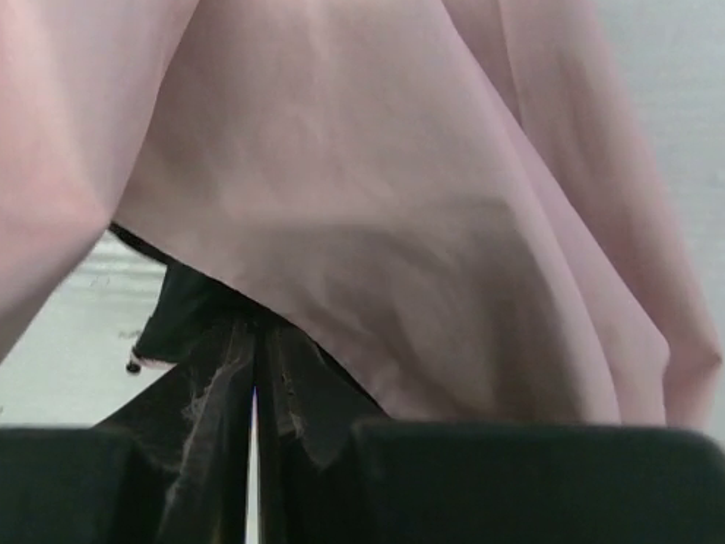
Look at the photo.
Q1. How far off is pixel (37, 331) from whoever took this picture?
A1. 16.4cm

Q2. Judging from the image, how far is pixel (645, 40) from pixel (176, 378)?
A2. 12.0cm

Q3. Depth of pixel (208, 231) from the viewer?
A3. 14.1cm

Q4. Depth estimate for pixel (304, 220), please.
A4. 14.0cm

